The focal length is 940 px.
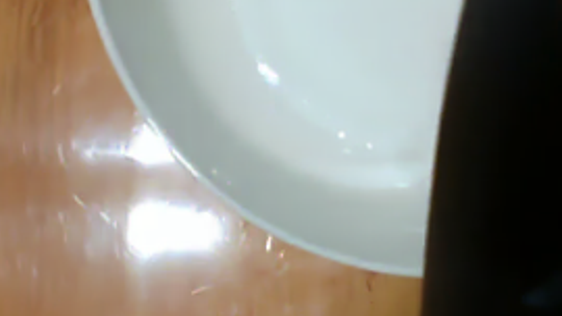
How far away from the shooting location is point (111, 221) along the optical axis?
1.059ft

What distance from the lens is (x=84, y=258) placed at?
1.059ft

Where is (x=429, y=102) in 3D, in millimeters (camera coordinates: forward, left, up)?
(312, -49, 18)

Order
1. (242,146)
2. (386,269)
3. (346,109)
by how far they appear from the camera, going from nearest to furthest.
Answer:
(386,269) → (242,146) → (346,109)

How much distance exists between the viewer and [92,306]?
32.3 centimetres

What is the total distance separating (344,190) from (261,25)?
60 millimetres

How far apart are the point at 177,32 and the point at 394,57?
0.241 feet

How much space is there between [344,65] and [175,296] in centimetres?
9.7

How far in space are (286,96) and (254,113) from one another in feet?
0.046

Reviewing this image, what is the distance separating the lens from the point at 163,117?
247 millimetres

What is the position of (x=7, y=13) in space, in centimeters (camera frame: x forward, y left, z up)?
(32.4, 9.3, 4.9)

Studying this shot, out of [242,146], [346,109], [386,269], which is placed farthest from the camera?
[346,109]

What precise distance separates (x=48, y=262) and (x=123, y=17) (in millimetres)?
109

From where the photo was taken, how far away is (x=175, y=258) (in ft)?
1.058

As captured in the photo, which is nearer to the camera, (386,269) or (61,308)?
(386,269)

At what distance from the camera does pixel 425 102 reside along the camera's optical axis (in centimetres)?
31.2

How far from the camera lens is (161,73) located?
0.263 meters

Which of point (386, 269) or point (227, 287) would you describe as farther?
point (227, 287)

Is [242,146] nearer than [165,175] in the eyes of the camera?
Yes

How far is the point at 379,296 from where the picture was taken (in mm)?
322

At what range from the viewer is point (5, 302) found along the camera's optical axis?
0.323 m

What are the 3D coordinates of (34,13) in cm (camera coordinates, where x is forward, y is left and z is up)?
(32.4, 8.4, 4.9)

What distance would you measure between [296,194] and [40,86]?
105mm
